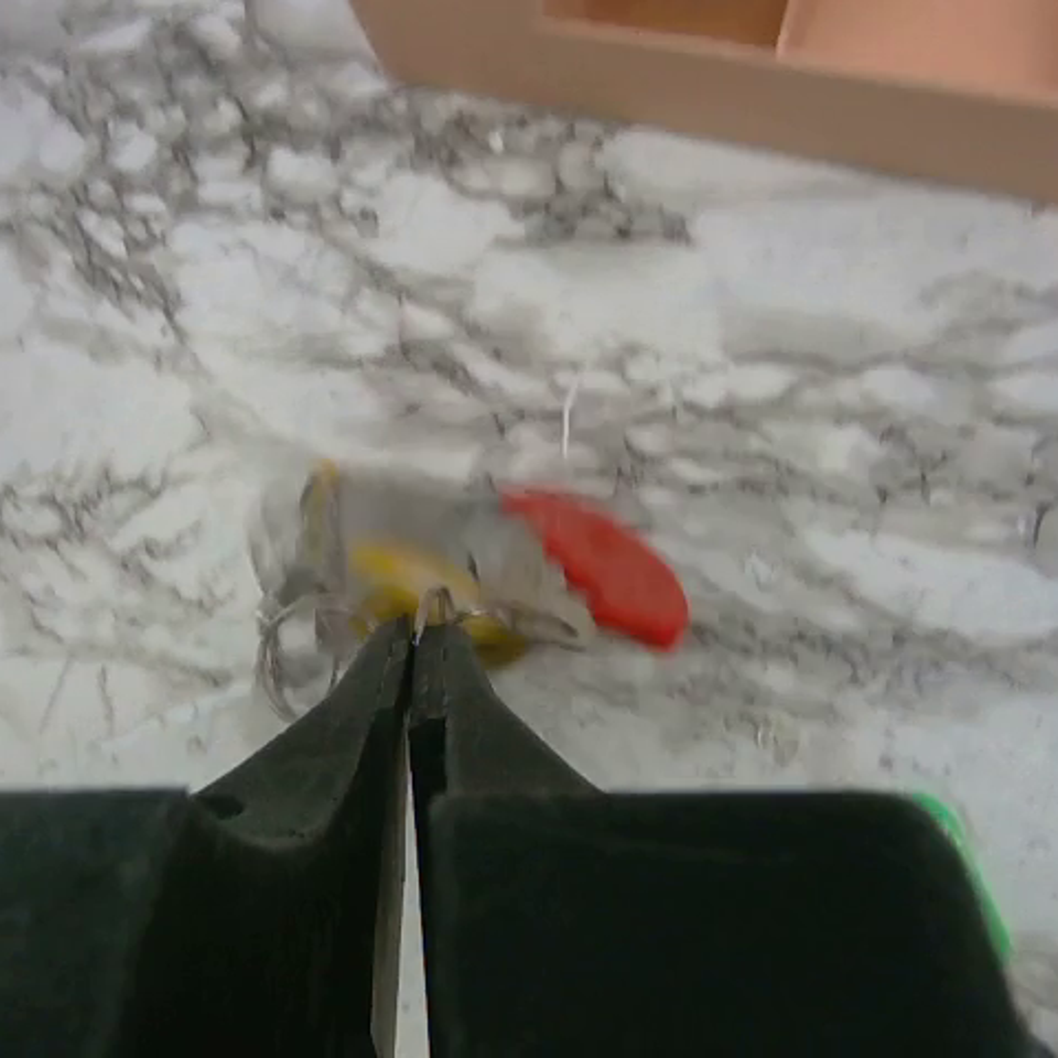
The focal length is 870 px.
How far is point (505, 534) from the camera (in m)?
0.276
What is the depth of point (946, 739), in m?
0.235
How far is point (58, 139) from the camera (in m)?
0.406
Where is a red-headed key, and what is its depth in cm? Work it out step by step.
Location: (633, 589)
Edges: (527, 489), (678, 641)
Size in pixels = √((678 - 527)² + (641 - 489)²) = 214 px
Actual size ≈ 6.8 cm
Depth = focal length · actual size / size in pixels = 870 · 6.8 / 214 = 27.6 cm
